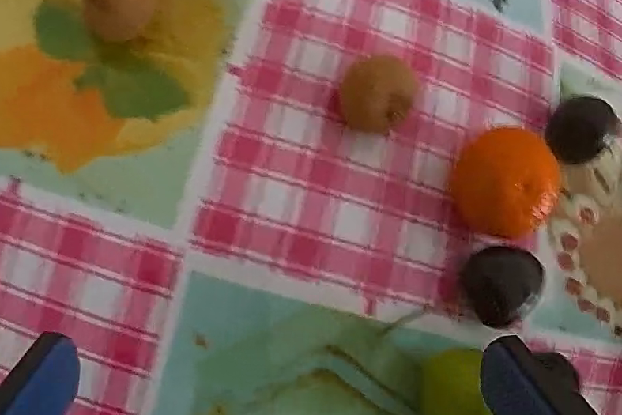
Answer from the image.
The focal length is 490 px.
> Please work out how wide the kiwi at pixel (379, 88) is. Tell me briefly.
The breadth of the kiwi at pixel (379, 88) is about 0.9 inches.
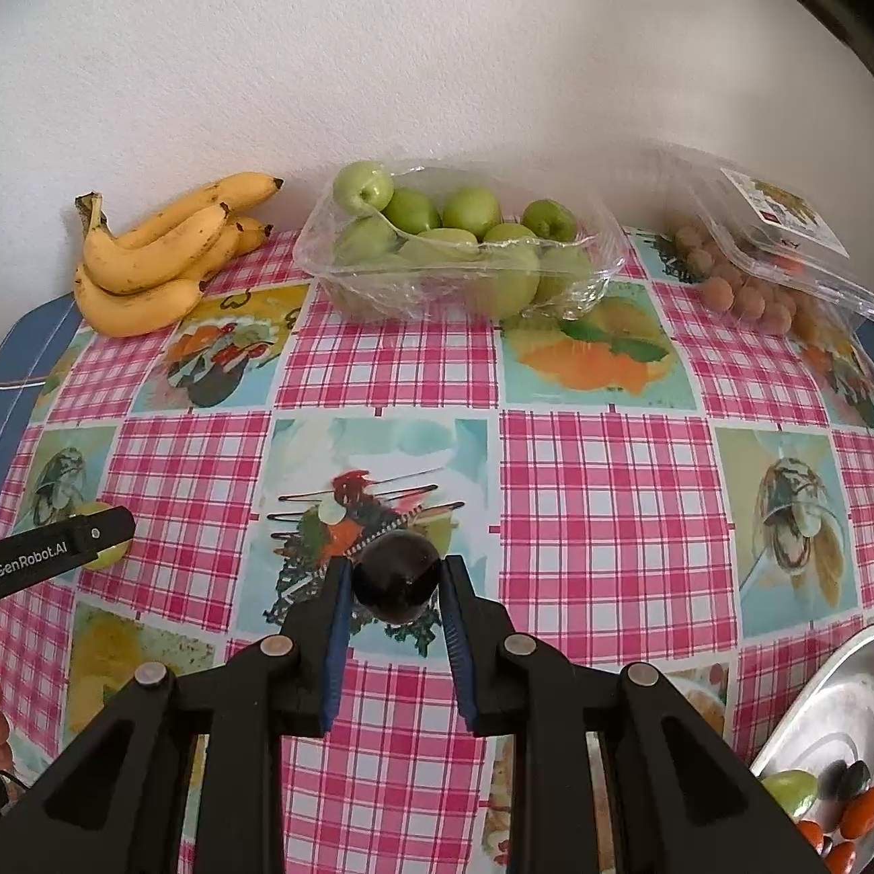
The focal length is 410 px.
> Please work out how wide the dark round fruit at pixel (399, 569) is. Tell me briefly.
The breadth of the dark round fruit at pixel (399, 569) is about 0.9 inches.
